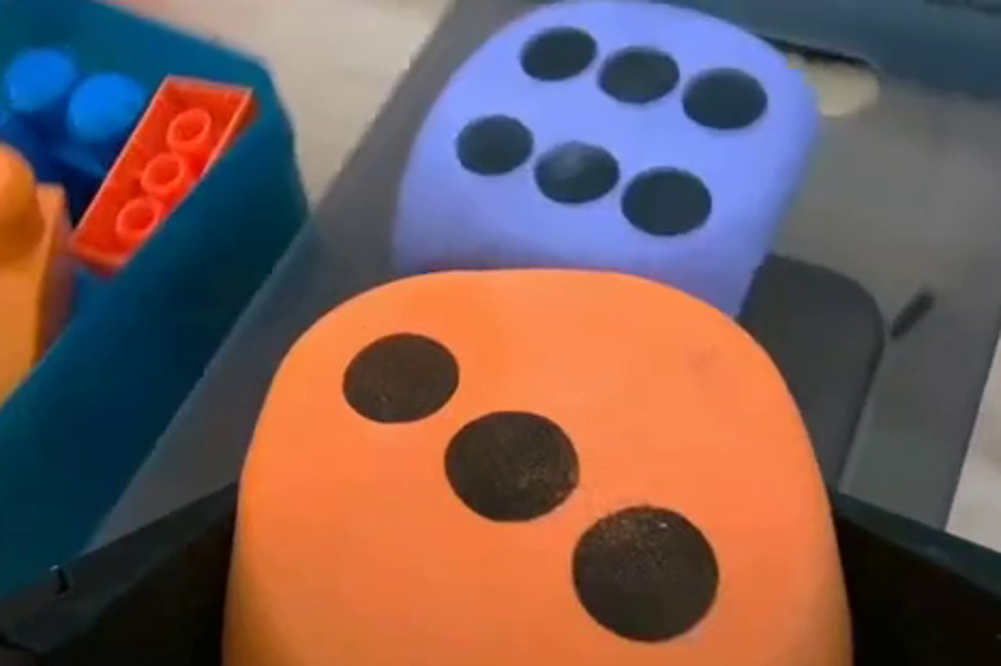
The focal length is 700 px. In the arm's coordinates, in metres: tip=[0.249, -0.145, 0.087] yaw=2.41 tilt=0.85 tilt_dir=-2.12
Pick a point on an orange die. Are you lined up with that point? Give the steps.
Orange die: at (530, 559)
Going straight down, the gripper lands at: (513, 507)
Gap right in the image ≈ 0.004 m
Gap up in the image ≈ -0.015 m
Image right, in the arm's axes = (cos(yaw), sin(yaw)) = (cos(2.41), sin(2.41)) = (-0.744, 0.668)
Image up, in the arm's axes = (-sin(yaw), cos(yaw)) = (-0.668, -0.744)
Move = gap right × image right + gap up × image up = 0.004 × (-0.744, 0.668) + (-0.015) × (-0.668, -0.744) = (0.007, 0.014) m
Goal = tip + move = (0.249, -0.145) + (0.007, 0.014) = (0.256, -0.131) m
Distance to move = √(0.007² + 0.014²) = 0.016 m
Lined up (within 0.02 m)? 0.016 < 0.02, so yes
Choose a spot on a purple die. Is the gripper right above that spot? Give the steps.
Purple die: at (605, 150)
Going straight down, the gripper lands at: (513, 507)
Gap right in the image ≈ 0.022 m
Gap up in the image ≈ 0.075 m
Image right, in the arm's axes = (cos(yaw), sin(yaw)) = (cos(2.41), sin(2.41)) = (-0.744, 0.668)
Image up, in the arm's axes = (-sin(yaw), cos(yaw)) = (-0.668, -0.744)
Move = gap right × image right + gap up × image up = 0.022 × (-0.744, 0.668) + 0.075 × (-0.668, -0.744) = (-0.066, -0.041) m
Goal = tip + move = (0.249, -0.145) + (-0.066, -0.041) = (0.183, -0.186) m
Distance to move = √((-0.066)² + (-0.041)²) = 0.078 m
Lined up (within 0.02 m)? 0.078 ≥ 0.02, so no
